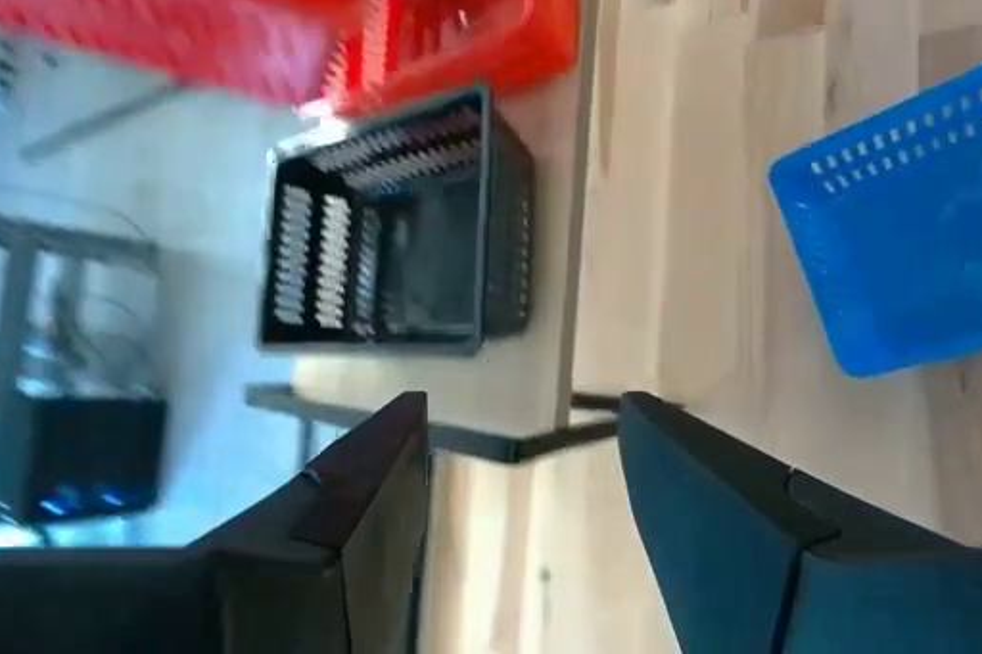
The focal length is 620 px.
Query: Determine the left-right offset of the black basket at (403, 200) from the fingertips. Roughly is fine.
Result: left by 2 inches
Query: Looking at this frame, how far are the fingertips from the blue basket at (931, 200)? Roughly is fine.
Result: 12 inches
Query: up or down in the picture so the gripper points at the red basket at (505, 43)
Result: up
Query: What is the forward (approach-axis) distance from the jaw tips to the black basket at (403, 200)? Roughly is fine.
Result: 10 inches
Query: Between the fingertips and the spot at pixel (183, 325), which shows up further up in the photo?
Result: the spot at pixel (183, 325)
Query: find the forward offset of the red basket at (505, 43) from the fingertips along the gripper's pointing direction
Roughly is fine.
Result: 8 inches
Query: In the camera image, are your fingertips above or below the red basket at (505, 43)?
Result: below
